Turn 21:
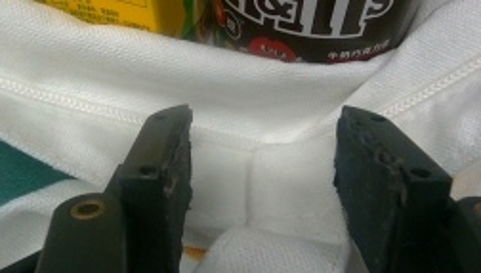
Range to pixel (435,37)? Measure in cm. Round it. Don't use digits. twelve centimetres
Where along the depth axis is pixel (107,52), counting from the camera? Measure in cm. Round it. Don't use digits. eleven centimetres
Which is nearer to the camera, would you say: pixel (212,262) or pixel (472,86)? pixel (212,262)
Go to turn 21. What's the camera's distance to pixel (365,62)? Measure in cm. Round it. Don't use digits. twelve centimetres
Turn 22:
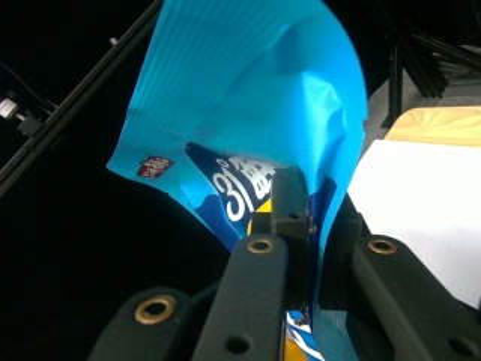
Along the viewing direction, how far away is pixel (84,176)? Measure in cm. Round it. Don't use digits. ninety centimetres
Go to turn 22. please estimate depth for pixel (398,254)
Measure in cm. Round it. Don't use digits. seven centimetres
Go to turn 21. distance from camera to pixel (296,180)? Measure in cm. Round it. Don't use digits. ten centimetres
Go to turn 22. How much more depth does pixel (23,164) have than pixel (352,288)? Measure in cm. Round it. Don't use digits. seventy-six centimetres
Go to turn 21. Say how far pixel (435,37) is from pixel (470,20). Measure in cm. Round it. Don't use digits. one centimetre
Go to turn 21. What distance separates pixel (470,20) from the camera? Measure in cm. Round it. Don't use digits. twelve centimetres
